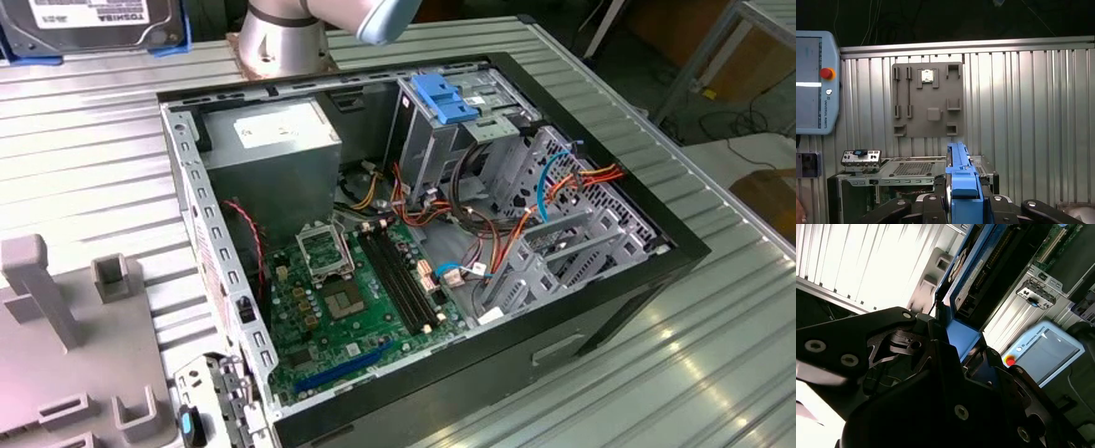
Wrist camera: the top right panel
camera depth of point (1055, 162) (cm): 54
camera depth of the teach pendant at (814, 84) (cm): 52
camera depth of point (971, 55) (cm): 54
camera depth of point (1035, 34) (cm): 135
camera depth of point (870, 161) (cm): 42
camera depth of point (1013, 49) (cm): 53
